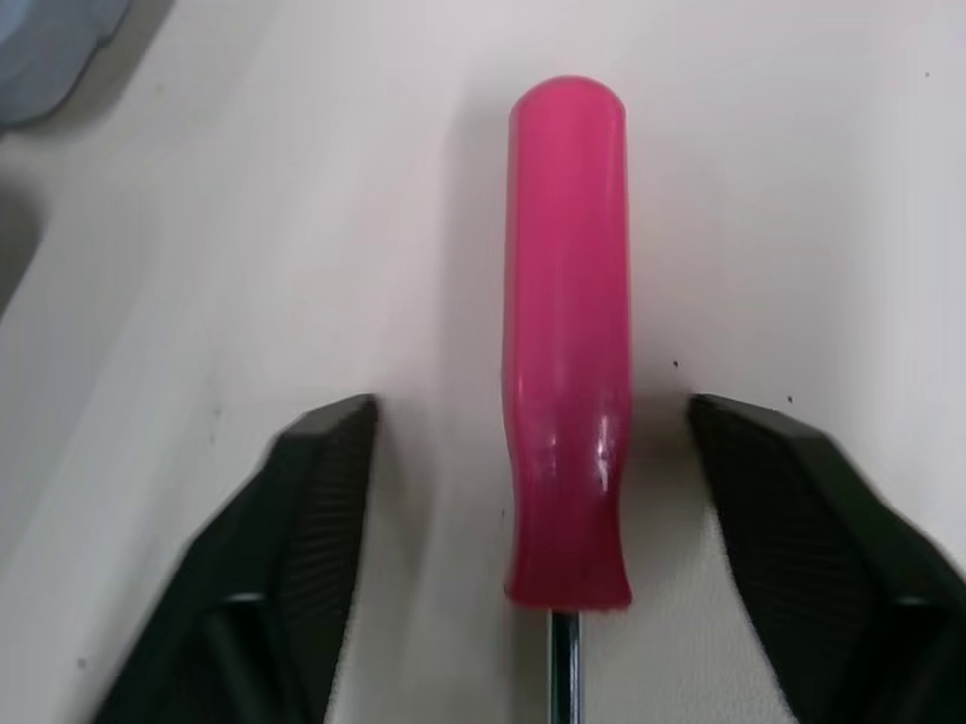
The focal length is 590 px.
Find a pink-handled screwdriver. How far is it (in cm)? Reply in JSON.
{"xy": [569, 332], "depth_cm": 8.9}
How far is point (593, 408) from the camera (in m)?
0.087
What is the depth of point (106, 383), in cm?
10.1
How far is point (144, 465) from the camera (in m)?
0.098
